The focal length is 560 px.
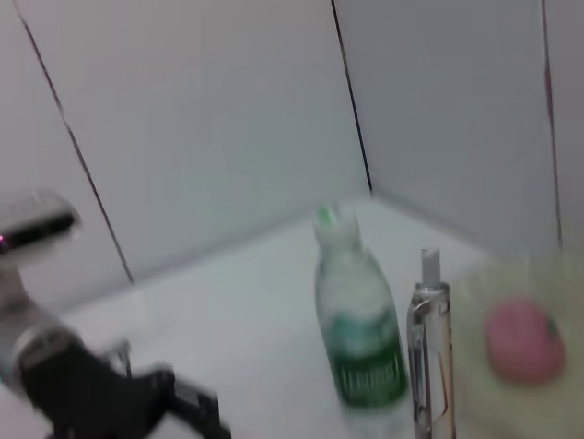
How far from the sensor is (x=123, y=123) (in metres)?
0.755

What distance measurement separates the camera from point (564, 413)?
399 millimetres

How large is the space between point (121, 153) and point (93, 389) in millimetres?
426

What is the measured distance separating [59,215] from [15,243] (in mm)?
36

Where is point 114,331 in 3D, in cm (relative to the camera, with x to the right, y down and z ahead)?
(-22.1, 14.0, 70.2)

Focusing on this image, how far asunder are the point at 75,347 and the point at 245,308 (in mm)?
260

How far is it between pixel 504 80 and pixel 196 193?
45.5 cm

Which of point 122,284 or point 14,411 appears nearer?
point 14,411

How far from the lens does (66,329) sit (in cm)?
44.8

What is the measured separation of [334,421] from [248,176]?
0.448m

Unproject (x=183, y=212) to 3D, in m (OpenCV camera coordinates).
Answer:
(-0.159, -0.010, 0.823)

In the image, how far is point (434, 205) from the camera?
74.6 centimetres

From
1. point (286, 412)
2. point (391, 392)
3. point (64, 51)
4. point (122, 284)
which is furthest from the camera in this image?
point (122, 284)

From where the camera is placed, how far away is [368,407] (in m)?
0.430

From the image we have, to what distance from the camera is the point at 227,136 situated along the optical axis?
2.653 feet

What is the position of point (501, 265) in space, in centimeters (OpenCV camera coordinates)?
(19.3, 4.2, 51.6)

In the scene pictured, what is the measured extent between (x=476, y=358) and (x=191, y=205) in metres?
0.490

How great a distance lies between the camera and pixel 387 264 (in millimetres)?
690

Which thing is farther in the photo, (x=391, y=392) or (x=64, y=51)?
(x=64, y=51)

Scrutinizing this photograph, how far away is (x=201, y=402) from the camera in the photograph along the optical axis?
408mm

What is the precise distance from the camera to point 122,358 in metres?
0.632

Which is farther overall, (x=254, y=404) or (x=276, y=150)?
(x=276, y=150)

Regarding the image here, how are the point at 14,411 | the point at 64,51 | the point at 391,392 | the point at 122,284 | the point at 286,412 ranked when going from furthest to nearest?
the point at 122,284 → the point at 64,51 → the point at 14,411 → the point at 286,412 → the point at 391,392
